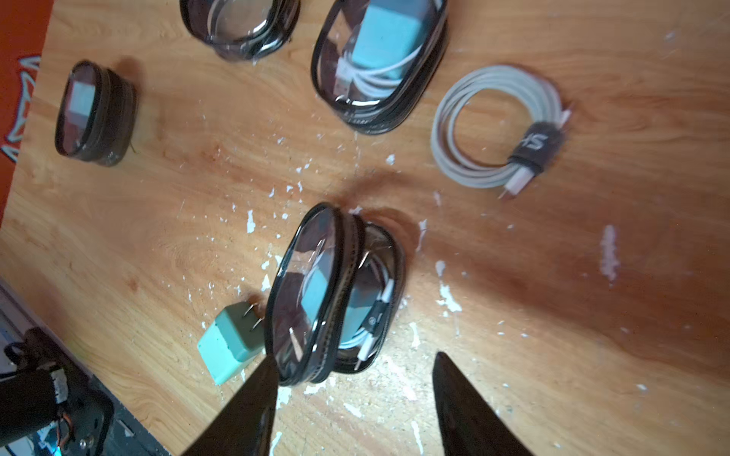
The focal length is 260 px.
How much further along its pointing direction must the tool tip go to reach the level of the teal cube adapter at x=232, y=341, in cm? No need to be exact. 8 centimeters.
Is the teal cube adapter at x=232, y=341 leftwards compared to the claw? Yes.
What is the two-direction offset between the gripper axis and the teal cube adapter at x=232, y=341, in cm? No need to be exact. Left: 10 centimeters / down: 8 centimeters.
